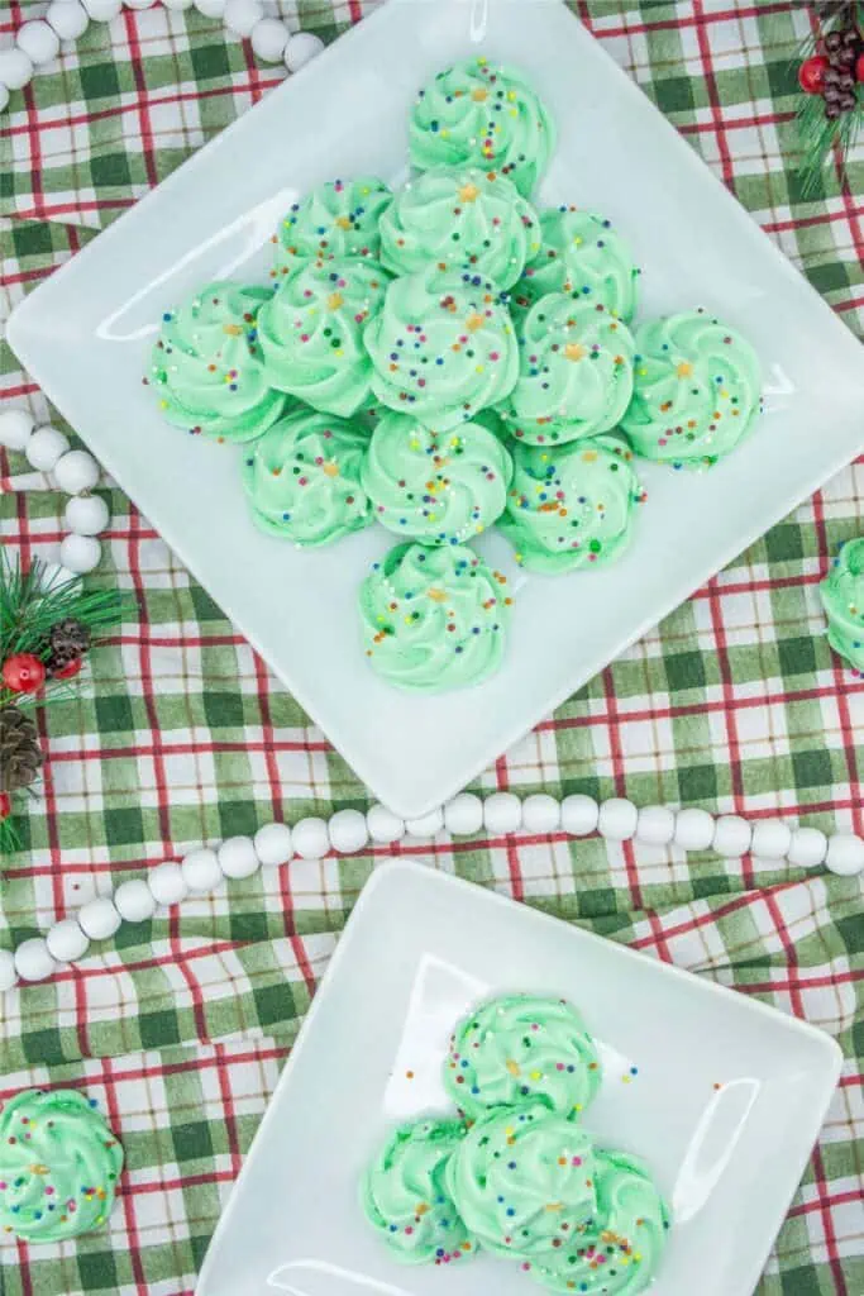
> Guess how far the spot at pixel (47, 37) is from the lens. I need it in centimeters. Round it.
Looks like 79 cm.
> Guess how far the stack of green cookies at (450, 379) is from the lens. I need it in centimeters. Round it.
Looks like 72 cm.
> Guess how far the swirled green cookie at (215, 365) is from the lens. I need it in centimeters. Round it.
Looks like 74 cm.
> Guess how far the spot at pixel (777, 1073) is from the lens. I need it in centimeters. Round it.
Looks like 77 cm.
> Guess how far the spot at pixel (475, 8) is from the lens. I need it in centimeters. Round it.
Looks like 76 cm.
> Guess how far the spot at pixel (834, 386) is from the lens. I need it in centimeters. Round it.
Looks like 76 cm.
